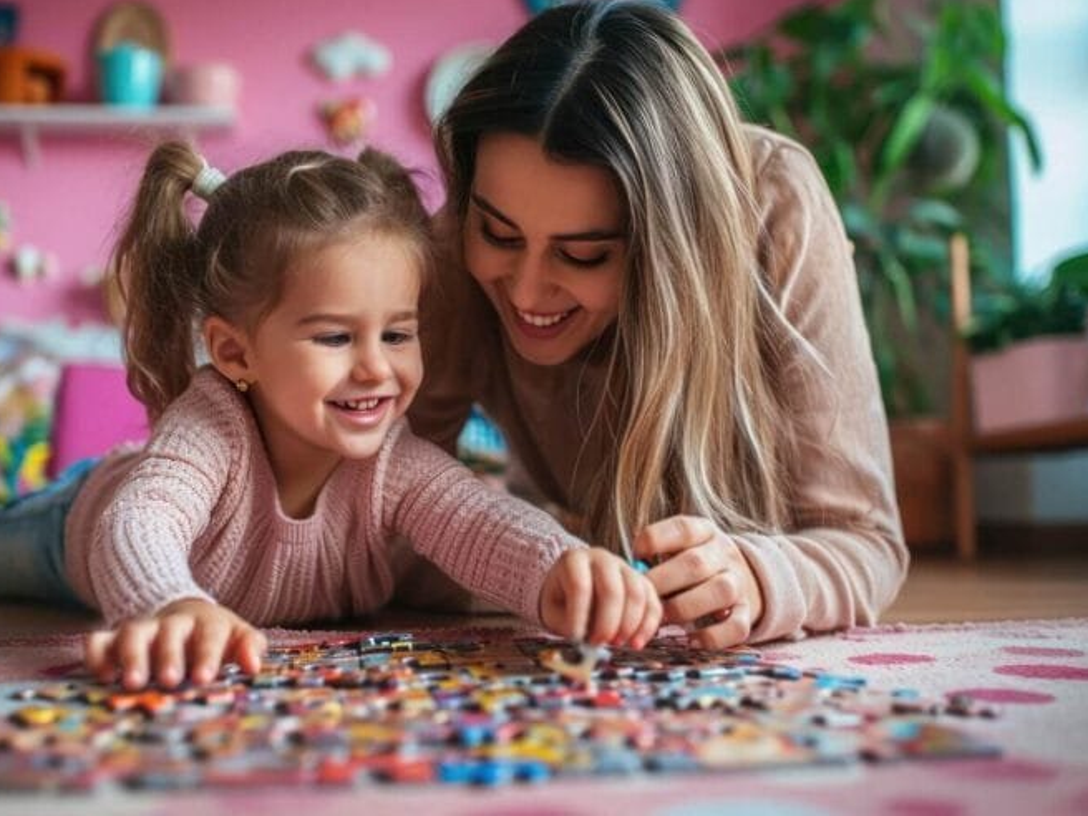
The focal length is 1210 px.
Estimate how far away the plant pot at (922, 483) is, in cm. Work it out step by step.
Edges: (918, 417), (929, 549)
Real size ≈ 30.3 cm
Size in the image = √((929 − 918)² + (549 − 417)²) = 132 px
Distance = focal length × real size ÷ size in the image = 1210 × 30.3 ÷ 132 = 277.8 cm
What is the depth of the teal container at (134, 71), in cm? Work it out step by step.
Edges: (131, 42), (131, 108)
Real size ≈ 17.9 cm
Size in the image = 108 − 42 = 66 px
Distance = focal length × real size ÷ size in the image = 1210 × 17.9 ÷ 66 = 328.2 cm
